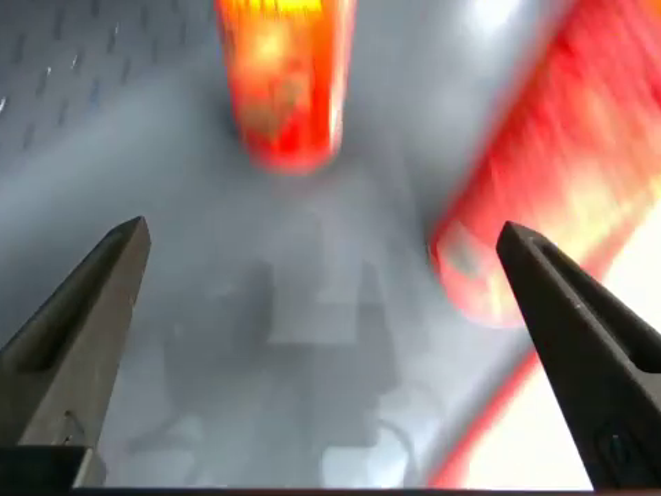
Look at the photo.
Which is at less depth: point column 562, row 93 or point column 65, row 113? Answer in a sentence. -> Depth-wise, of point column 562, row 93 and point column 65, row 113, the nearer is point column 562, row 93.
How far into the scene is point column 501, row 375, counting from the camera? Round it. Answer in a sentence. -> The range from the camera to point column 501, row 375 is 9 inches.
Tell me the distance between point column 389, row 119 and point column 230, row 28. Round it. Answer in a sentence. -> The straight-line distance between point column 389, row 119 and point column 230, row 28 is 5 inches.
what is distance between point column 501, row 375 and point column 65, row 113
Round it. Answer in a sentence. -> The segment joining point column 501, row 375 and point column 65, row 113 has a length of 12 inches.
